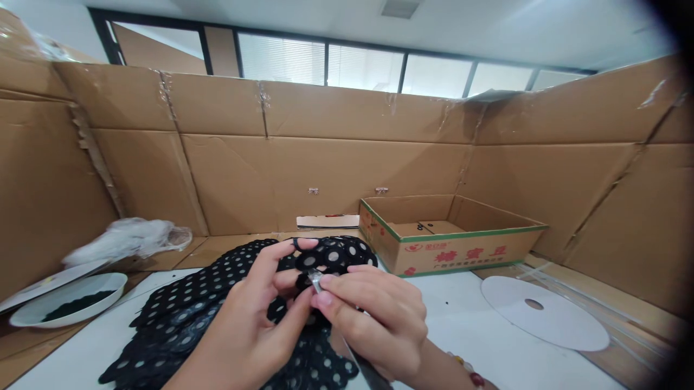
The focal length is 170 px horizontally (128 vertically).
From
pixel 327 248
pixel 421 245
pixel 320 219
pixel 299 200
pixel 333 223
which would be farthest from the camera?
pixel 320 219

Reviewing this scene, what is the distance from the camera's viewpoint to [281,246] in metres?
0.136

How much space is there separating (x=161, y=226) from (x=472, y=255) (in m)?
0.881

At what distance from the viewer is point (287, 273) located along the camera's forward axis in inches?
5.72

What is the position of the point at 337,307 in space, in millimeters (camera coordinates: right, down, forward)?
(-2, 99, 113)

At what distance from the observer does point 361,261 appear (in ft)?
0.593

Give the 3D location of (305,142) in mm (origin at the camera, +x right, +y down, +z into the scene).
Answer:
(-102, -199, 520)

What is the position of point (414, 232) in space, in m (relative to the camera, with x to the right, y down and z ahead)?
(0.284, 0.201, 0.659)

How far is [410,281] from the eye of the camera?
0.441 m

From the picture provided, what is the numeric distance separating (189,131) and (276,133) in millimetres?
221

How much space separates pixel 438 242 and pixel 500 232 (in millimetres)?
165

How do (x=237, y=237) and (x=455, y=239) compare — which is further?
(x=237, y=237)

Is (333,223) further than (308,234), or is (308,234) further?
(333,223)

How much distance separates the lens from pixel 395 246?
0.404 m

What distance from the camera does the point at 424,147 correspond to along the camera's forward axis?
0.597 metres

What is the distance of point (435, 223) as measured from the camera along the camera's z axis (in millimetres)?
718

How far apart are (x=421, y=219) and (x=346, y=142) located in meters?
0.520

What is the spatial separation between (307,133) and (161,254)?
628mm

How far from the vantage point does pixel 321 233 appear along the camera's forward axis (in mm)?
619

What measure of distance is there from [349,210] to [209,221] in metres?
0.488

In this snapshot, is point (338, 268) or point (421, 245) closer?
point (338, 268)

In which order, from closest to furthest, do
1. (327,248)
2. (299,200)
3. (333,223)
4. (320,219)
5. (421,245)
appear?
(327,248) < (421,245) < (299,200) < (333,223) < (320,219)

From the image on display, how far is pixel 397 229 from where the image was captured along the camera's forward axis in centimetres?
68.3
